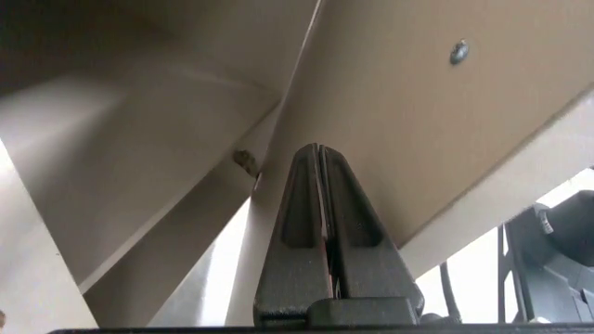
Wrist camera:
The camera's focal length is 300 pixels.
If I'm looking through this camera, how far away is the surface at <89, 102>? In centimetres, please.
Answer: 34.1
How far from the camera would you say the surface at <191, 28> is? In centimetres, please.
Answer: 48.2
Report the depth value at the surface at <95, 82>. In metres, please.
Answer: 0.367
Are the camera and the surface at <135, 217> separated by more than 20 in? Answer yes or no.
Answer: No
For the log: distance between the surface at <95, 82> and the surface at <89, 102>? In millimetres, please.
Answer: 42
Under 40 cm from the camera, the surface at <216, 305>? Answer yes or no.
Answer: No
